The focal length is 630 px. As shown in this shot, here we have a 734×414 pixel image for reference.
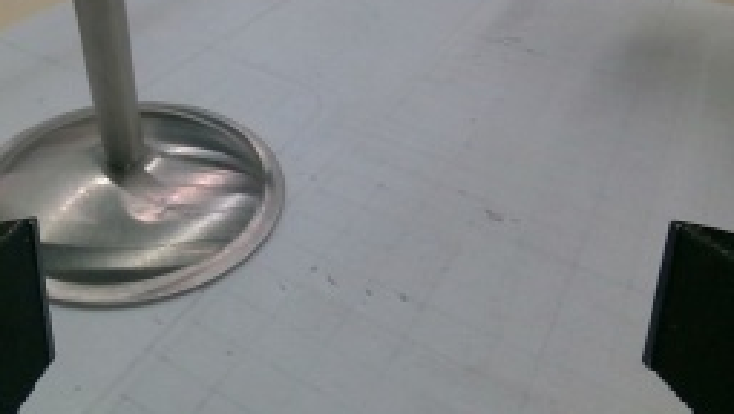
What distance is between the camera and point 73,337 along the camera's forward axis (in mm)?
222

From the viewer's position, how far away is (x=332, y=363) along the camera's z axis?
232mm

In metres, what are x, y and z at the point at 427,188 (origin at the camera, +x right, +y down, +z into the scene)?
(0.029, -0.009, 0.318)

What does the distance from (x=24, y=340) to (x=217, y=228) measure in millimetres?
191

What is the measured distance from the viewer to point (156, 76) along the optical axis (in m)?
0.368

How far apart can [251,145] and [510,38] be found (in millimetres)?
232

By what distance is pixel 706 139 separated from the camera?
1.270ft

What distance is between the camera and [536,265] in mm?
287

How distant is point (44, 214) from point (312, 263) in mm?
121

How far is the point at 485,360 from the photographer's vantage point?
0.243 metres

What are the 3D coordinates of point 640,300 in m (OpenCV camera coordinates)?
(0.114, 0.039, 0.279)

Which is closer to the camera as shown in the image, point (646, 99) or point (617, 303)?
point (617, 303)

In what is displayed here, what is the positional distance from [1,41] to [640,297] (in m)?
0.395

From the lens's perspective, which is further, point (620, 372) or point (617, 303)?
point (617, 303)

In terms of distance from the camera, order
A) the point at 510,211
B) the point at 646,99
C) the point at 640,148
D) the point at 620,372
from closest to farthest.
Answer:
the point at 620,372, the point at 510,211, the point at 640,148, the point at 646,99

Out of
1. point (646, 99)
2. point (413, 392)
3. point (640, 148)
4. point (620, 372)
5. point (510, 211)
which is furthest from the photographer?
point (646, 99)

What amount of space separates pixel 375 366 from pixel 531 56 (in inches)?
11.31

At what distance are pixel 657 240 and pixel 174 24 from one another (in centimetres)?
32.4

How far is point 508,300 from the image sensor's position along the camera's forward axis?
26.8cm

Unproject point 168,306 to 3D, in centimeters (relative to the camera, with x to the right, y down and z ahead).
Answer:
(-7.9, 3.9, 23.9)

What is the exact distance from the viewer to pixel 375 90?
38.6 centimetres

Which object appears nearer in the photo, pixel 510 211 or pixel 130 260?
pixel 130 260

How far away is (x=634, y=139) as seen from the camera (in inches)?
14.88
